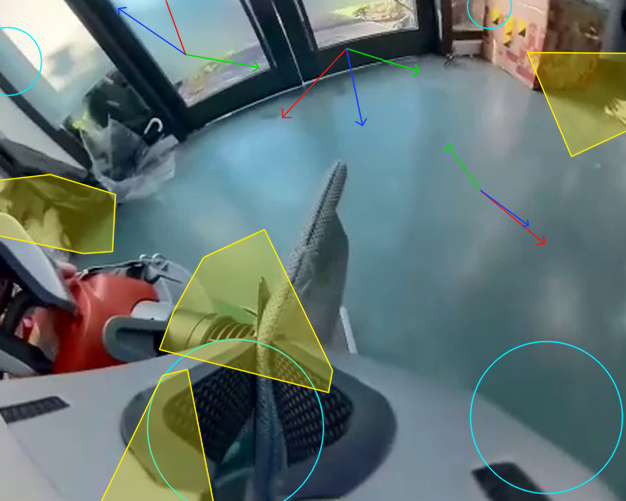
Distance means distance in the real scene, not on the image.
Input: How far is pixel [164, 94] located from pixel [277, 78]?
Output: Looks like 694 millimetres.
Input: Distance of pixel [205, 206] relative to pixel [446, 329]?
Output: Straight line: 873 millimetres.
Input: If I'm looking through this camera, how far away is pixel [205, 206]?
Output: 784 millimetres.
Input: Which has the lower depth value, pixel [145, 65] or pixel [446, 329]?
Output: Pixel [446, 329], it seems.
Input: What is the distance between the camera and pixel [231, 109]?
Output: Roughly 1068 millimetres.
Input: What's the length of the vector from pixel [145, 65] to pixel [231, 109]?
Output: Just about 584 millimetres.
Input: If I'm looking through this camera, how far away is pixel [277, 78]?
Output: Depth: 970 millimetres.
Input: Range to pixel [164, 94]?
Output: It's 898 millimetres away.
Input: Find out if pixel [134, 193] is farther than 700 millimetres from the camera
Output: Yes.
